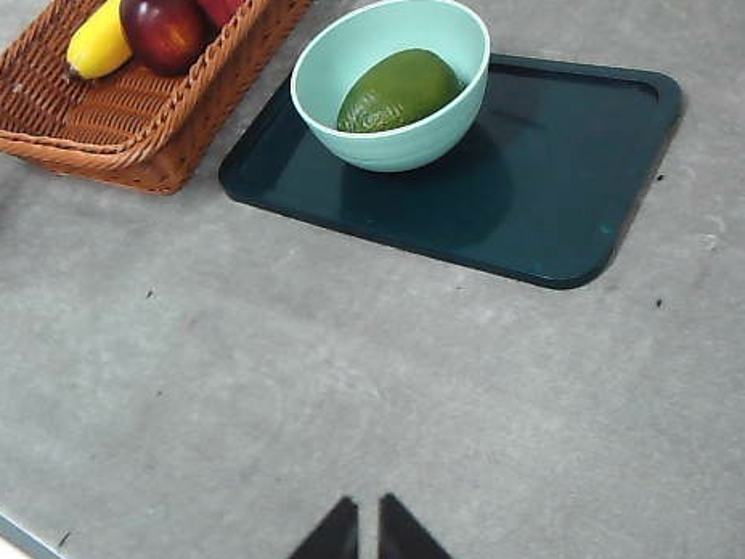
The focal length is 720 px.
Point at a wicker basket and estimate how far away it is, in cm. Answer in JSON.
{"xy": [65, 111], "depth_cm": 57.4}
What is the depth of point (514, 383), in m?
0.362
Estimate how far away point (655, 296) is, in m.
0.368
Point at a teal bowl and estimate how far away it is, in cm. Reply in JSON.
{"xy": [392, 26], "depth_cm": 45.9}
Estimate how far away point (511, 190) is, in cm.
42.5
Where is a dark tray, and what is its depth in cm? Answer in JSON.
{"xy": [532, 199], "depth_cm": 41.7}
